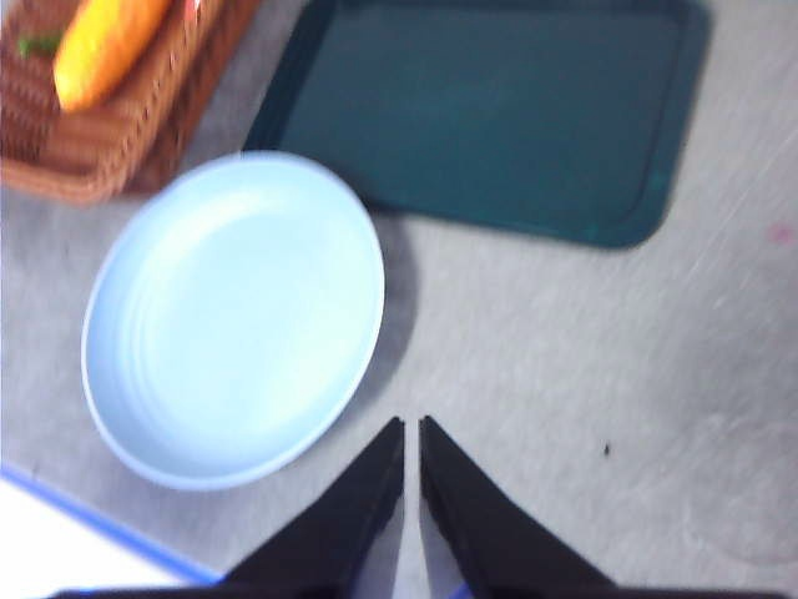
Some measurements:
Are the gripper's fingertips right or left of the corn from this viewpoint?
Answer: right
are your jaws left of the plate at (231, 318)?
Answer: no
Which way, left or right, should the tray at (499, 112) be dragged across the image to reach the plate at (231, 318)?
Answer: left
